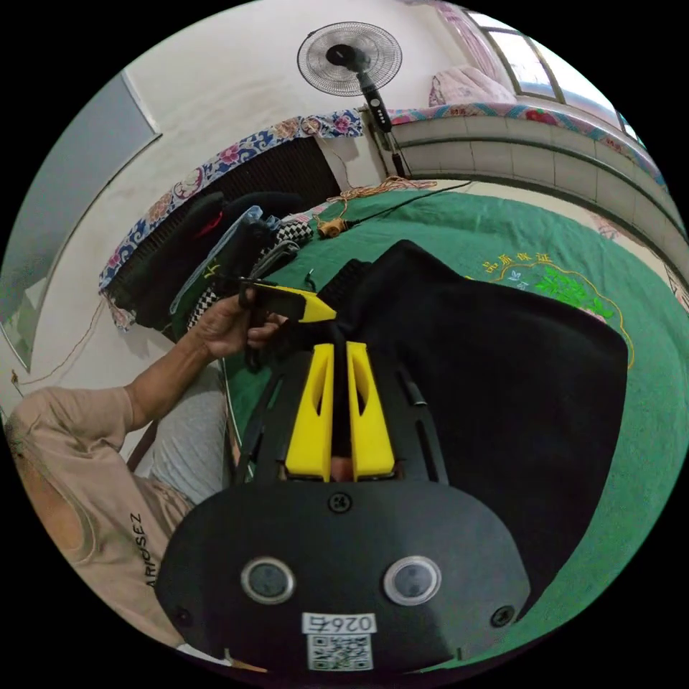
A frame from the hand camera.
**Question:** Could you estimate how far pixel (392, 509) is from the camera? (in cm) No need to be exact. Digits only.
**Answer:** 4

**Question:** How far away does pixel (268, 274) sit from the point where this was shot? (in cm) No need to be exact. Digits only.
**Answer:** 60

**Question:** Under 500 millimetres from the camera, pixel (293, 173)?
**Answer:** no

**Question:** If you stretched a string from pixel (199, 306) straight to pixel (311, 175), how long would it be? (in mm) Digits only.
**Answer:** 1004

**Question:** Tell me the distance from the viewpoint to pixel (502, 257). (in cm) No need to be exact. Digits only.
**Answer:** 25

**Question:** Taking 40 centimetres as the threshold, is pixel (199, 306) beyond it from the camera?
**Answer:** yes

